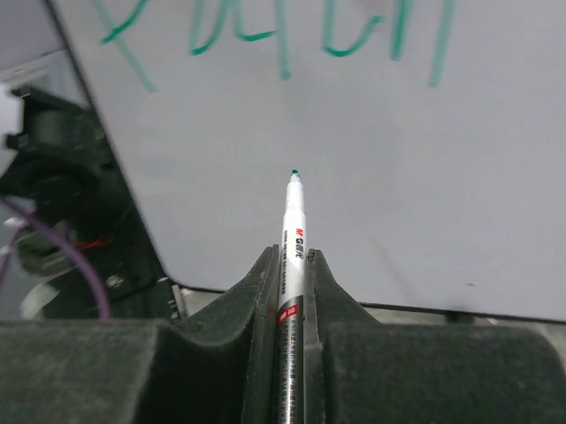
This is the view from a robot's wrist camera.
- The blank board located at x=494, y=177 is less than 55 cm from camera, true? Write 1 for yes and 0 for no.
- 1
- The white marker located at x=294, y=234 is less than 7 cm from camera, true? Write 1 for yes and 0 for no.
- 0
- Pixel x=222, y=278 is less than 72 cm from camera, true? Write 1 for yes and 0 for no.
- 1
- Pixel x=439, y=27 is less than 10 cm from camera, true? Write 1 for yes and 0 for no.
- 0
